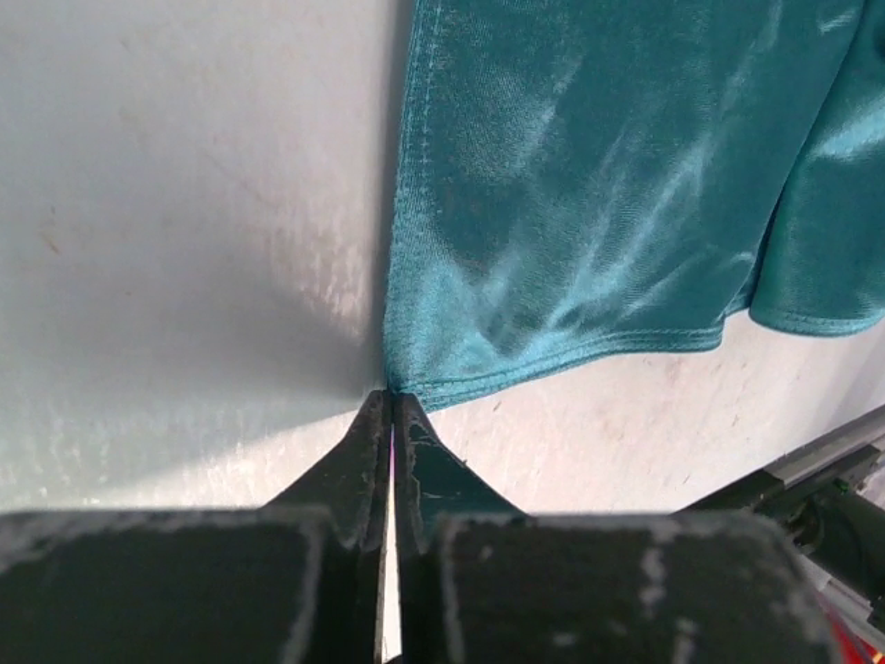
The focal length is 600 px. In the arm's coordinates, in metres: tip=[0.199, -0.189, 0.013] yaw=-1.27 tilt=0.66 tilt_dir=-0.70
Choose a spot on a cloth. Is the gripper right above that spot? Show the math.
Cloth: at (616, 123)
Where the gripper would land: (379, 390)
Gap right in the picture ≈ 0.071 m
Gap up in the picture ≈ 0.059 m
Picture right, in the arm's axes = (cos(yaw), sin(yaw)) = (cos(-1.27), sin(-1.27)) = (0.296, -0.955)
Picture up, in the arm's axes = (-sin(yaw), cos(yaw)) = (0.955, 0.296)
Move = gap right * picture right + gap up * picture up = 0.071 * (0.296, -0.955) + 0.059 * (0.955, 0.296) = (0.077, -0.050) m
New position = tip + move = (0.199, -0.189) + (0.077, -0.050) = (0.276, -0.239) m
Distance to move = sqrt(0.077^2 + (-0.050)^2) = 0.092 m
Lined up (within 0.02 m)? 0.092 >= 0.02, so no
